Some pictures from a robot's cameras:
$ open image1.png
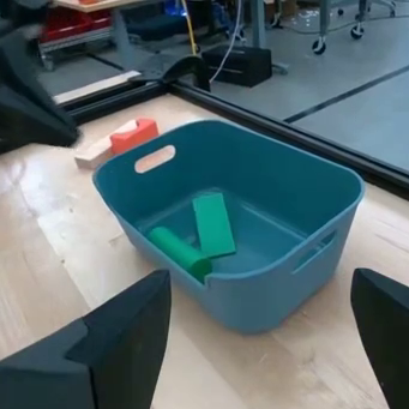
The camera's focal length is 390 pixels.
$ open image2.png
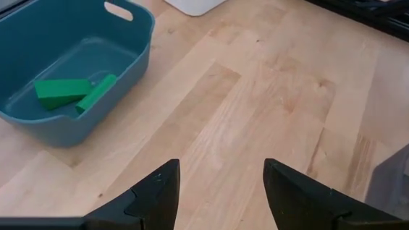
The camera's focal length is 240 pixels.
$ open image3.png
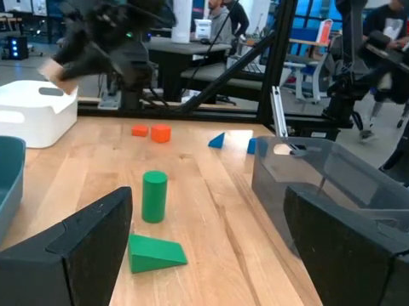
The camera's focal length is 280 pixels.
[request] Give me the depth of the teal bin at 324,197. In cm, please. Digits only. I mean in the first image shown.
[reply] 31.5
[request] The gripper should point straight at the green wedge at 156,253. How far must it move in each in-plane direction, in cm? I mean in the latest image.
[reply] left: 3.6, down: 13.3
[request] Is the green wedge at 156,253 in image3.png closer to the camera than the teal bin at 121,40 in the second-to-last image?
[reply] yes
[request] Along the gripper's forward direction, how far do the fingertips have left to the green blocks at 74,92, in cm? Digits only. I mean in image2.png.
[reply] 20.0
